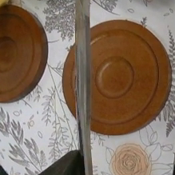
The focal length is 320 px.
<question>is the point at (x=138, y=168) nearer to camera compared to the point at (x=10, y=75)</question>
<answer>yes</answer>
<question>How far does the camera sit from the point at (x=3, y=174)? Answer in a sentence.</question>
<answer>In this image, the depth of the point at (x=3, y=174) is roughly 36.7cm.</answer>
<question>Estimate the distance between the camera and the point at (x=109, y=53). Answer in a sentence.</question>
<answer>Along the camera's viewing axis, the point at (x=109, y=53) is 30.5cm out.</answer>
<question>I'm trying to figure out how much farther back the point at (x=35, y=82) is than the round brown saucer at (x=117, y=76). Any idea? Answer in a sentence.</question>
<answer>Along the optical axis, the point at (x=35, y=82) is offset behind the round brown saucer at (x=117, y=76) by 5.0cm.</answer>
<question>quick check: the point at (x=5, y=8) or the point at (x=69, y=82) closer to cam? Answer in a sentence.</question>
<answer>Of the point at (x=5, y=8) and the point at (x=69, y=82), nearest the camera position is the point at (x=69, y=82).</answer>
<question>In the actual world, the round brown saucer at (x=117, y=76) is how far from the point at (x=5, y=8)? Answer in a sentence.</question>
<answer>The estimated distance from the point at (x=5, y=8) to the round brown saucer at (x=117, y=76) is 15.8cm.</answer>
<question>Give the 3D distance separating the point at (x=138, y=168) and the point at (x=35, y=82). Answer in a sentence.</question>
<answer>The straight-line distance between the point at (x=138, y=168) and the point at (x=35, y=82) is 14.5cm.</answer>
